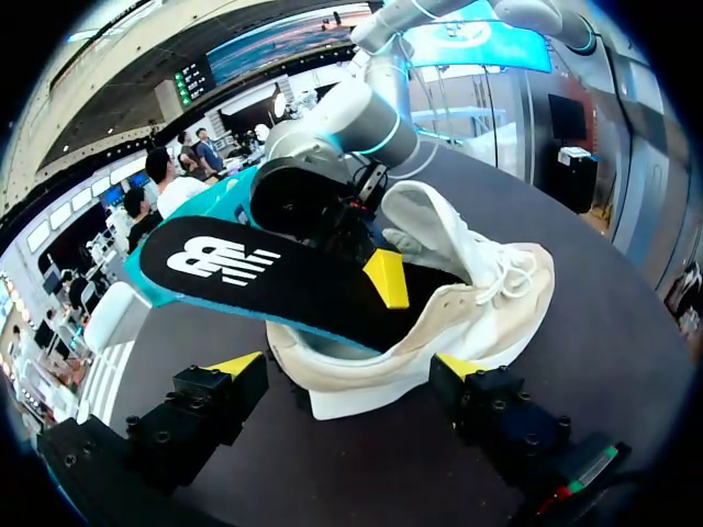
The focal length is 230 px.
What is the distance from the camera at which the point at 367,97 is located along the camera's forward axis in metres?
0.21

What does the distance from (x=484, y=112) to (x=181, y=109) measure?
775.1 centimetres

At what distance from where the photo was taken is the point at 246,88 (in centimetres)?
468.3

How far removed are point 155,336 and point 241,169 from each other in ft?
6.70

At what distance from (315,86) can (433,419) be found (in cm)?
729.6

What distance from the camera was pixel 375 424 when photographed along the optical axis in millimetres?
167

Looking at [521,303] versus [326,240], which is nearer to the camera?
[521,303]

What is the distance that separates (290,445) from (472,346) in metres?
0.18

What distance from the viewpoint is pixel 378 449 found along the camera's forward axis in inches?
5.81

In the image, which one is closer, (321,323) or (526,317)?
(321,323)

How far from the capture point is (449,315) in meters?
0.13

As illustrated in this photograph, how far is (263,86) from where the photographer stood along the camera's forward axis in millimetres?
4762

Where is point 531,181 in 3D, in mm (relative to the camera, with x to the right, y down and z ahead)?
(1483, -712, 1363)

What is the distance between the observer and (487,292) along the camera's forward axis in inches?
4.98

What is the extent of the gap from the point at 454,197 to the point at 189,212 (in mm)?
789

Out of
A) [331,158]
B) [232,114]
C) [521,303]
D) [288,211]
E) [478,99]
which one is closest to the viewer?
[521,303]

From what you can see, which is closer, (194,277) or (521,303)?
(194,277)

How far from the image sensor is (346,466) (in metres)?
0.14

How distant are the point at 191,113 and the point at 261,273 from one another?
8.03 m

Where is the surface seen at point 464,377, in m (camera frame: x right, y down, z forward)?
(0.046, 0.043, 0.077)

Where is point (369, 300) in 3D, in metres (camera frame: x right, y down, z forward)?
(0.013, 0.020, 0.144)

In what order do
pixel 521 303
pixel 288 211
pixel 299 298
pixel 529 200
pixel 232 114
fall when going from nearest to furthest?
pixel 299 298 → pixel 521 303 → pixel 288 211 → pixel 529 200 → pixel 232 114

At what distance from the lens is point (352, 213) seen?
190 millimetres
